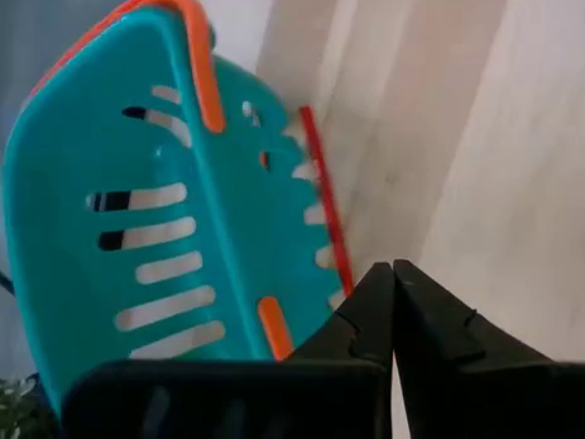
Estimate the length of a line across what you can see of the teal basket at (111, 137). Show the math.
Actual span ≈ 17.4 cm
Edges: (7, 233), (306, 158)
Span in the image = √((306 - 7)² + (233 - 158)²) = 308 px
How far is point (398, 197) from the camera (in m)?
0.23
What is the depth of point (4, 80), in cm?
198.0
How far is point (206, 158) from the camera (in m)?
0.15
